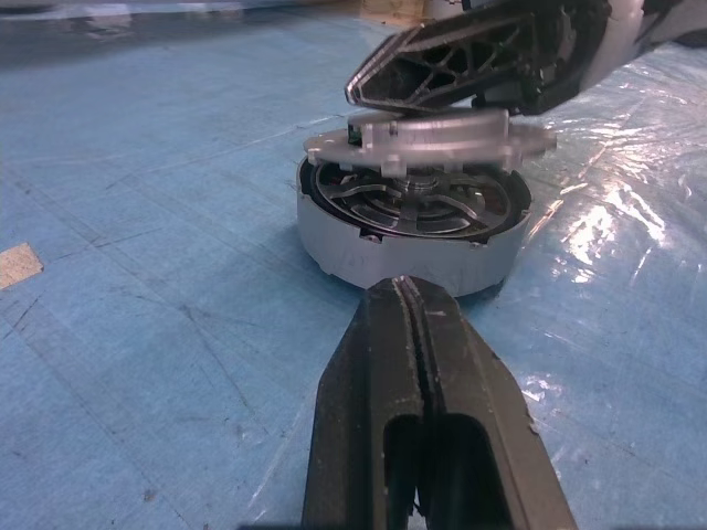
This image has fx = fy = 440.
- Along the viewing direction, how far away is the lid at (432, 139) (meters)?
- About 0.142 meters.
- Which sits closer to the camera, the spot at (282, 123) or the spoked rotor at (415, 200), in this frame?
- The spoked rotor at (415, 200).
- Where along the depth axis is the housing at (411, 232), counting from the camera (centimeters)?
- About 15.1 centimeters.
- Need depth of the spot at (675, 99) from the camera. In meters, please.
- About 0.424 meters.
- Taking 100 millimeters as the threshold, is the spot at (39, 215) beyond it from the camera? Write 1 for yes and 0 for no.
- 1
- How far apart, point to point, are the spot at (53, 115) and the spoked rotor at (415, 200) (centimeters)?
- About 27.8 centimeters.
